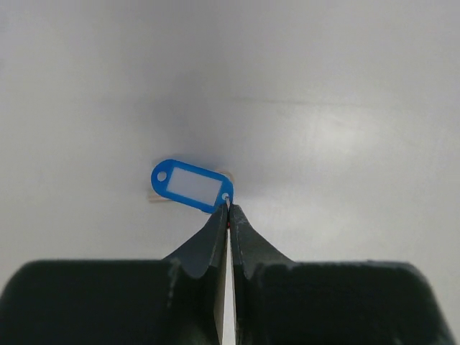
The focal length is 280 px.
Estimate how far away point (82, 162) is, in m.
0.166
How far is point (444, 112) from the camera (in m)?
0.151
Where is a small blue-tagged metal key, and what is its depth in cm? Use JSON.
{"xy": [197, 187], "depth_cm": 15.7}
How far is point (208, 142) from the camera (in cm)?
16.0
